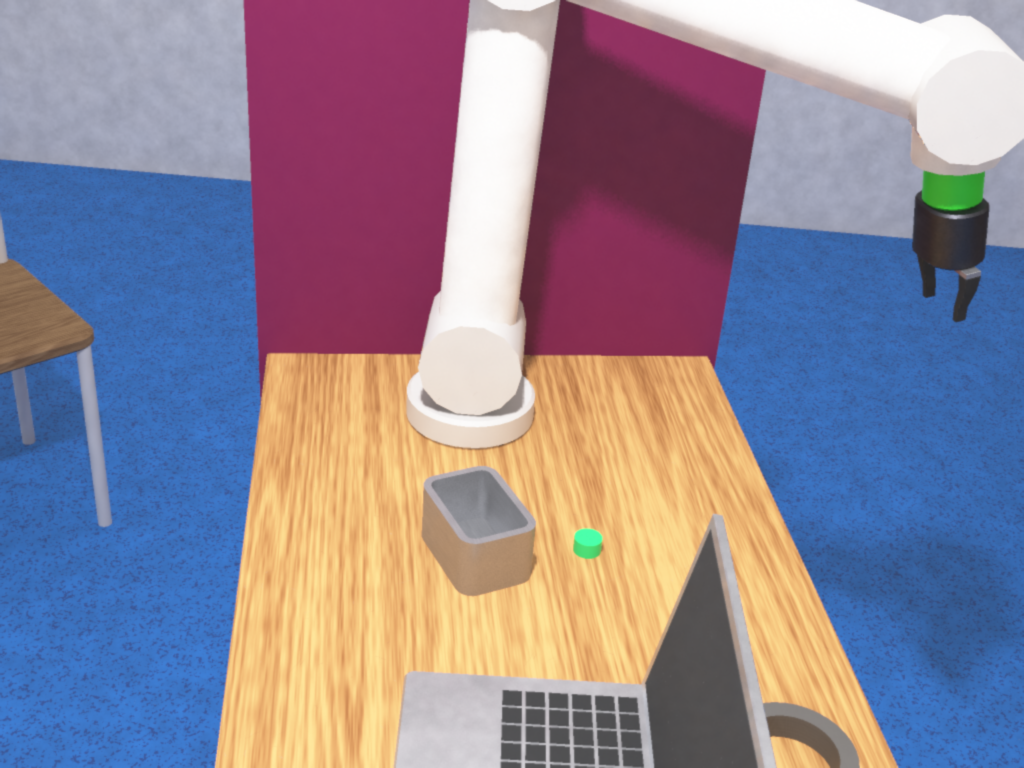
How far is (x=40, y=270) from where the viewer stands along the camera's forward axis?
363.8cm

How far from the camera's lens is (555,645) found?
1.11m

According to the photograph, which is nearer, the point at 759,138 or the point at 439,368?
the point at 439,368

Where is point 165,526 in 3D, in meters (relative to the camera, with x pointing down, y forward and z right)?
(0.302, 2.678, -0.734)

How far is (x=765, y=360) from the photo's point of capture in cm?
346.9

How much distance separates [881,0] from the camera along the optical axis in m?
3.87

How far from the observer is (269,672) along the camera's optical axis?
1055 mm

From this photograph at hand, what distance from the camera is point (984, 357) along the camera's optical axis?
3568mm

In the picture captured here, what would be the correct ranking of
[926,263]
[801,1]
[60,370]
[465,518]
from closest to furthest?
1. [801,1]
2. [465,518]
3. [926,263]
4. [60,370]

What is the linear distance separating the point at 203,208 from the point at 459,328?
298.8 centimetres

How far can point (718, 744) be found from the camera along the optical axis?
0.84m

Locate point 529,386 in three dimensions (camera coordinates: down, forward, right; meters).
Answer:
(0.003, 1.410, 0.020)

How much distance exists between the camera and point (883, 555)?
275.7 centimetres

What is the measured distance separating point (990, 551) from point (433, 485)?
1973 millimetres

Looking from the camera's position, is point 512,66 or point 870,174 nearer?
point 512,66

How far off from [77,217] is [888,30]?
129.80 inches

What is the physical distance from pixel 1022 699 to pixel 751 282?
1.75 meters
